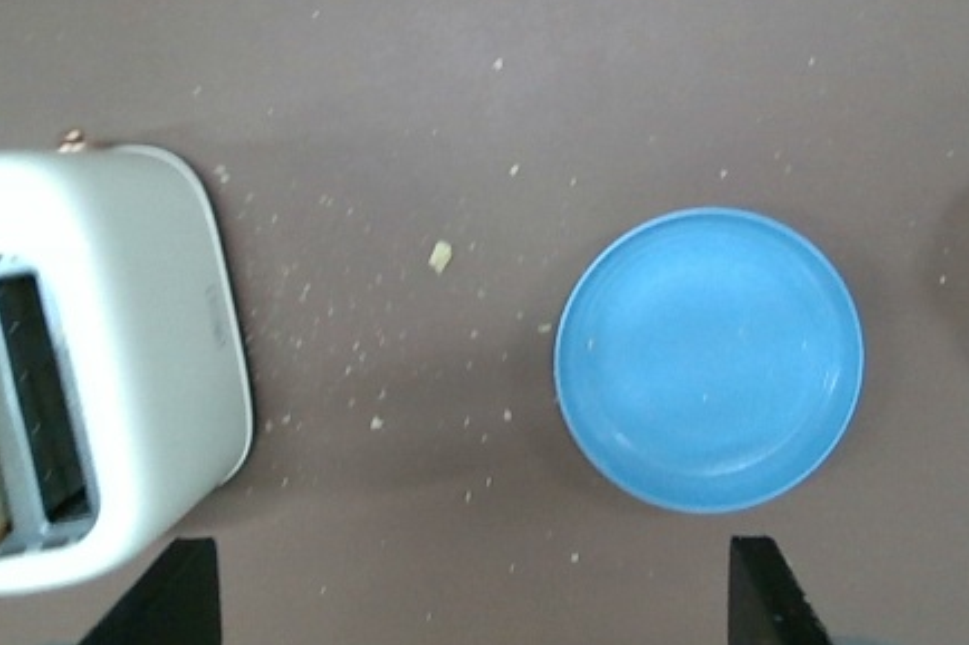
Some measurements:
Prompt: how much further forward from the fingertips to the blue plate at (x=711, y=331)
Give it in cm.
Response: 40.5 cm

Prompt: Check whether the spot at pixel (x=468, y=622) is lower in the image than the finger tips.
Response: yes

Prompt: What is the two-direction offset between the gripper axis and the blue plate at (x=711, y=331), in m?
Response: 0.128 m right, then 0.041 m down

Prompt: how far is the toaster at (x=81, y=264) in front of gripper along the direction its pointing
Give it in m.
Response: 0.258 m

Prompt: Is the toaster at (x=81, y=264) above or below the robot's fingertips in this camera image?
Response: above

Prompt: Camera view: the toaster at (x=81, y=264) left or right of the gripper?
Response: left

